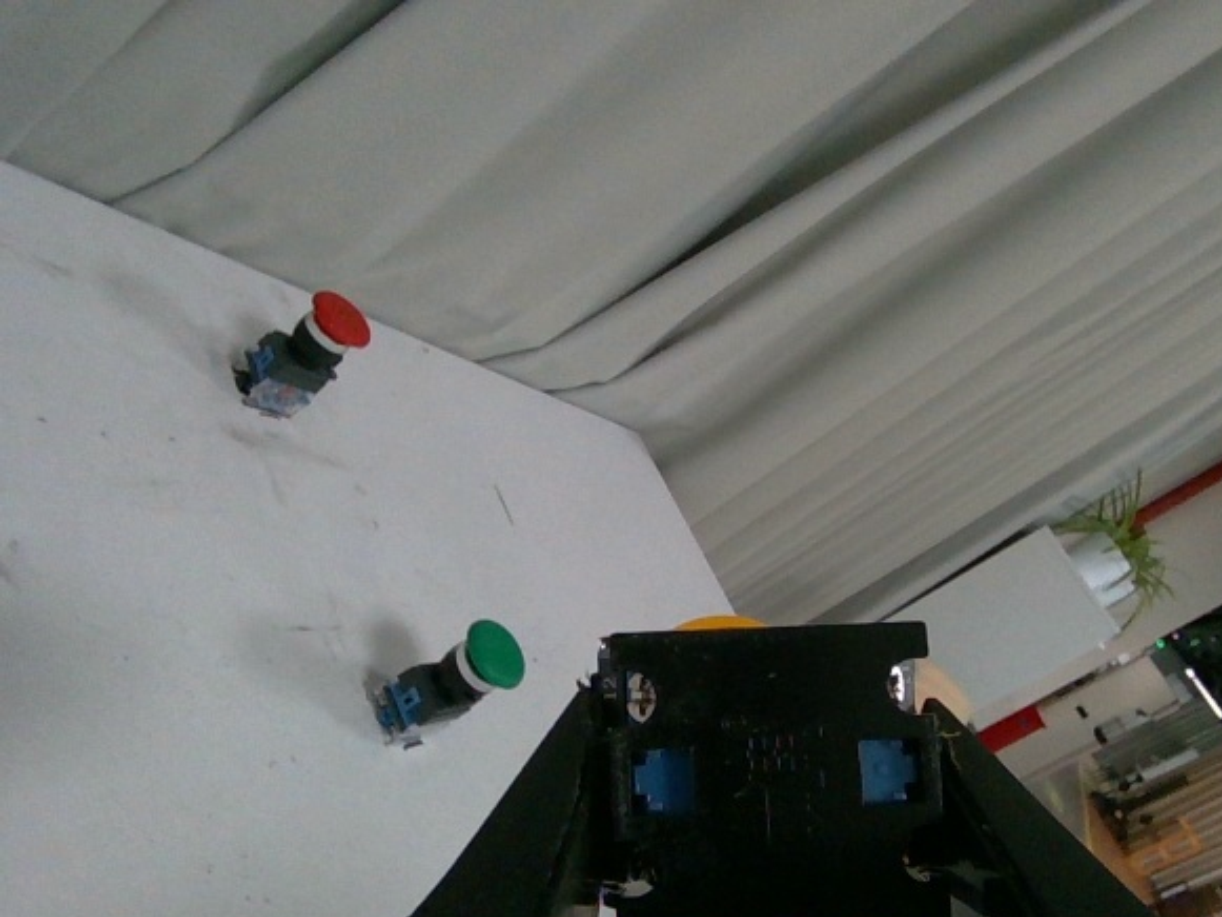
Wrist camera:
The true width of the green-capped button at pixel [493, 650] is 40 millimetres.
